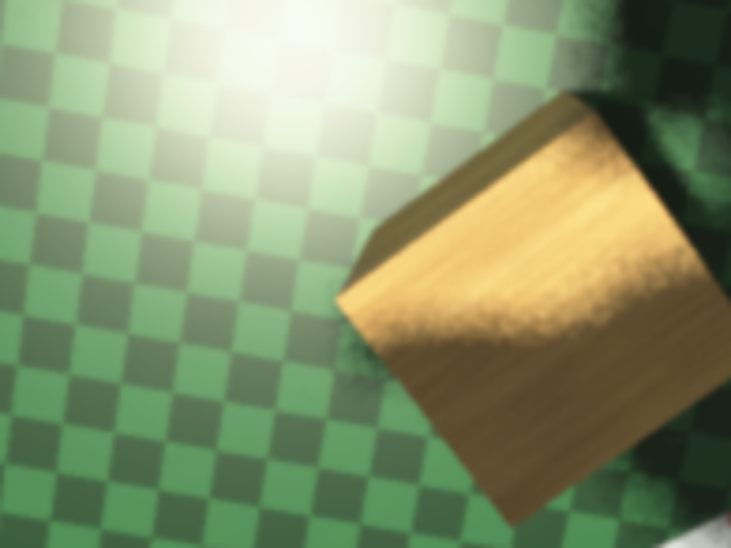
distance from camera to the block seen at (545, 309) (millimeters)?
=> About 215 mm
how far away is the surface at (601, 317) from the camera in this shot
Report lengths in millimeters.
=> About 215 mm
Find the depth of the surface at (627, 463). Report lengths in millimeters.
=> About 300 mm
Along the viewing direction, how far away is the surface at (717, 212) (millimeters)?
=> About 288 mm
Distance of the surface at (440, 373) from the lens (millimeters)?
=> About 219 mm
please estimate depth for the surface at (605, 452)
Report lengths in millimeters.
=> About 219 mm
